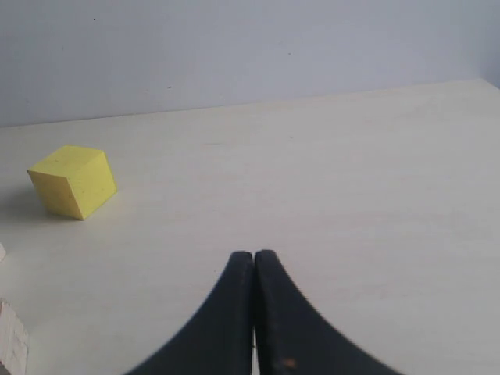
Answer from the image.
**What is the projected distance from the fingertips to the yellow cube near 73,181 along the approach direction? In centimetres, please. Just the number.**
29.4

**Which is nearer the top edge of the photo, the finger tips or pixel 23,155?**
pixel 23,155

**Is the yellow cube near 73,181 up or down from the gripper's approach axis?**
down

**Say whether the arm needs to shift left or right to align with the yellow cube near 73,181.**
left

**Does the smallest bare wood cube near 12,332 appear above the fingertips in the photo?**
no

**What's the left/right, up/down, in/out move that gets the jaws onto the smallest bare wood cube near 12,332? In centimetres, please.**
left: 17.9, down: 14.3, forward: 13.4

